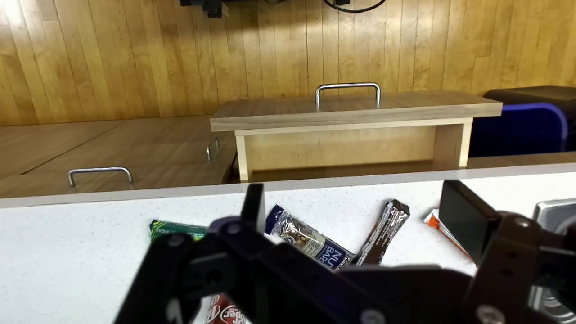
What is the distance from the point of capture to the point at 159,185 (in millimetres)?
557

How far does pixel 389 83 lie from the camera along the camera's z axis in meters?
1.272

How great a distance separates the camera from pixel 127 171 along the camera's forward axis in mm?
569

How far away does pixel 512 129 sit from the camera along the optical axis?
86.6cm

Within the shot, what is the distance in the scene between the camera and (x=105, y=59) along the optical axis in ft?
3.947

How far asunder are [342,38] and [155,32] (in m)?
0.678

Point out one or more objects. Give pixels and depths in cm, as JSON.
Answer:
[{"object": "blue nut bar", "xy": [311, 238], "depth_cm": 47.2}, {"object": "dark brown bar", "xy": [382, 231], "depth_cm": 46.1}, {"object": "wooden drawer", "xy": [356, 112], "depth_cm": 47.7}]

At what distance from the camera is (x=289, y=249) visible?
0.311 feet

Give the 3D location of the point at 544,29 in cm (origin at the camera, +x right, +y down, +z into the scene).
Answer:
(95.0, -48.2, 123.2)

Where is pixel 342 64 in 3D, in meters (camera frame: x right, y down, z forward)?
(0.195, -0.354, 1.241)

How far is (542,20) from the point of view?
1220 mm

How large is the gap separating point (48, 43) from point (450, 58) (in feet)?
4.847

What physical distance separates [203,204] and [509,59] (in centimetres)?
132.5

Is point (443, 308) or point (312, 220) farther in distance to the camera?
point (312, 220)

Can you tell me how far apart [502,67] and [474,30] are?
18.9cm

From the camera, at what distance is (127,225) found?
18.55 inches

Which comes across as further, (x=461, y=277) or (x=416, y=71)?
(x=416, y=71)

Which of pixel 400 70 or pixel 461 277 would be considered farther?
pixel 400 70
